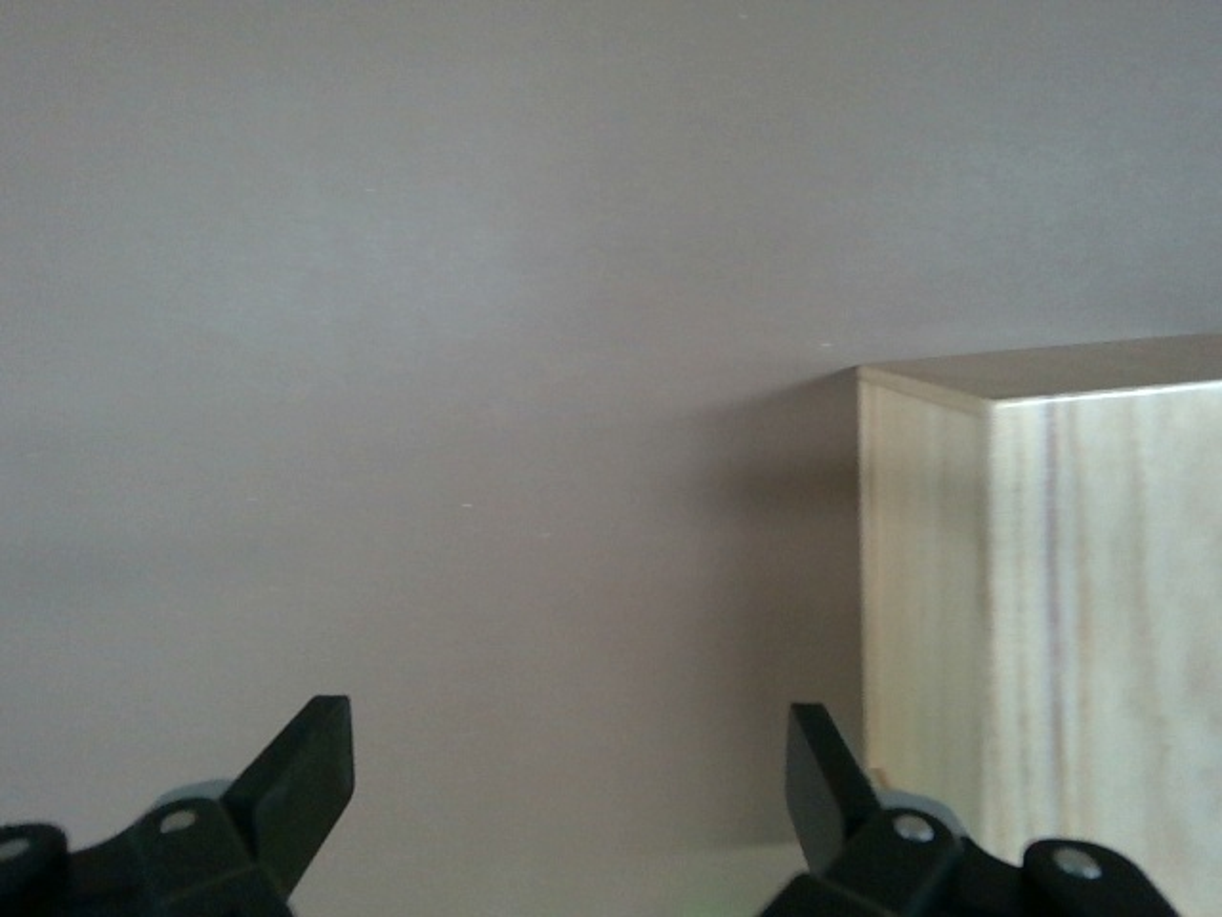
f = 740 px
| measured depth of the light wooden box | 365mm |
